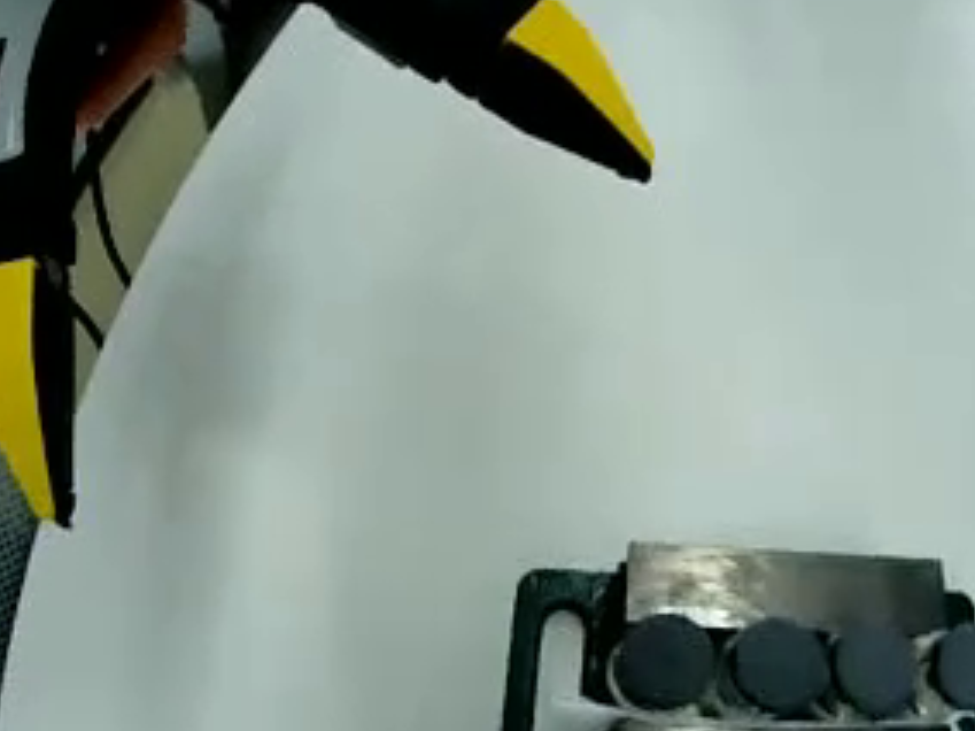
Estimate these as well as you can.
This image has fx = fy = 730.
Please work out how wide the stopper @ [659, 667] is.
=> 2.0 cm
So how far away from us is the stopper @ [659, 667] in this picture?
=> 13.3 cm
